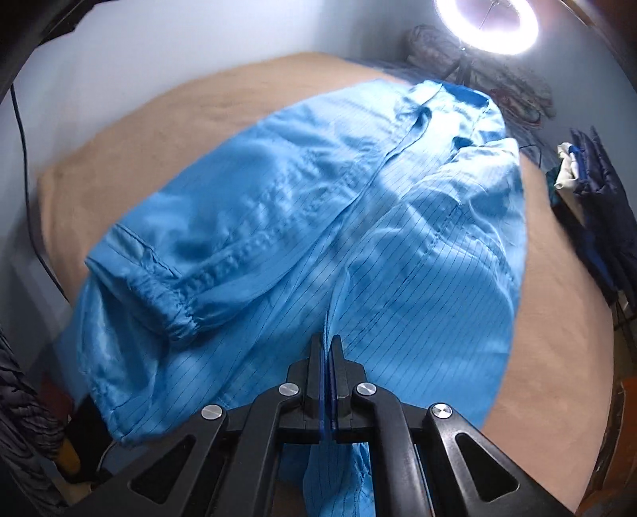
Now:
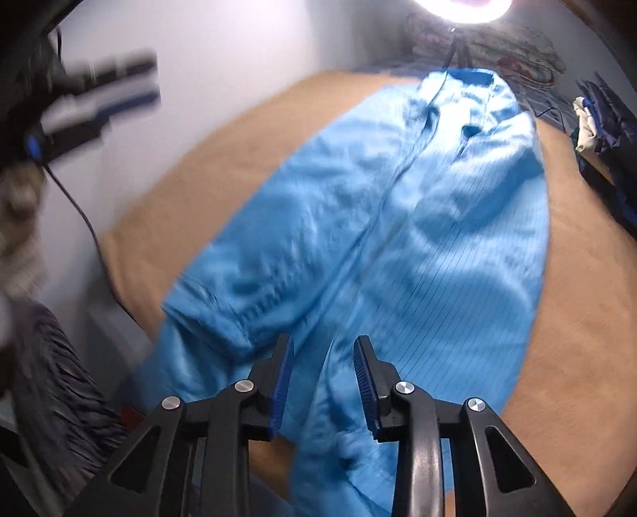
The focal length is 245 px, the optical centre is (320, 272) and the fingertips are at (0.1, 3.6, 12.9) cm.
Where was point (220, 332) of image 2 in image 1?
[153, 301]
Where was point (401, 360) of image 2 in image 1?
[384, 357]
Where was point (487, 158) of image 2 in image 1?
[481, 163]
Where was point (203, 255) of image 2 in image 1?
[147, 205]
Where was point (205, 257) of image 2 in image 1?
[149, 207]
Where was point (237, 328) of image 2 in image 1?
[177, 299]
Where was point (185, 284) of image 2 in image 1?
[119, 237]
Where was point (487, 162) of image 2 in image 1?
[482, 166]
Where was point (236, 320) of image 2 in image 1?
[176, 288]
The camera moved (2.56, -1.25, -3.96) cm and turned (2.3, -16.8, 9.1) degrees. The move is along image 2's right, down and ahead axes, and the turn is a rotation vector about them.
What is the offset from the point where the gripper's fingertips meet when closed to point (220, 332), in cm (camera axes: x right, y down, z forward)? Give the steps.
In image 1: (153, 301)
Lens distortion: too large to triangulate
Depth ≈ 17.6 cm
Right of the camera ≈ -7.8 cm
Down from the camera ≈ 4.7 cm
Offset = (right, down, depth) − fingertips = (-7.8, 4.7, 17.6) − (0.1, 3.6, 12.9) = (-7.9, 1.1, 4.7) cm
Would the fingertips close on that exact spot? no
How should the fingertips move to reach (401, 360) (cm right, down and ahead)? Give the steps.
In image 1: (384, 357)
Lens distortion: small
Without the rotation = (384, 357) rotated by (-2.3, 16.8, -9.1) degrees = (488, 362)
Shift in x = 488 − 401 = 87 px
Pixels from centre = 488 − 320 = 168 px
Depth = (focal length × move right − pixels from centre × move ahead) / shift = (245 × 2.56 − 168 × (-3.96)) / 87 = (627.2 − (-665.28)) / 87 = 1292.48 / 87 = 14.9 cm
Right of the camera ≈ 5.4 cm
Down from the camera ≈ 5.8 cm
Offset = (right, down, depth) − fingertips = (5.4, 5.8, 14.9) − (0.1, 3.6, 12.9) = (5.3, 2.2, 2.0) cm
Would the fingertips close on that exact spot? no
